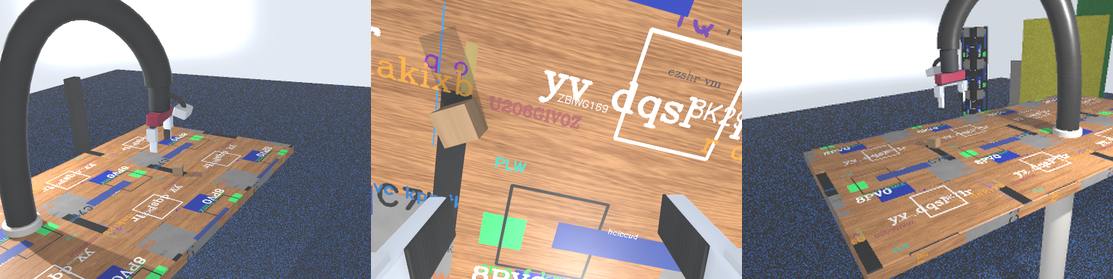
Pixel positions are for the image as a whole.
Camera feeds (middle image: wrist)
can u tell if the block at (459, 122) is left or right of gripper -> Left.
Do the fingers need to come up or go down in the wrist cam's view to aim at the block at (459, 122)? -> Up.
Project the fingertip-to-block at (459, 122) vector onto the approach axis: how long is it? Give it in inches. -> 3.6 inches.
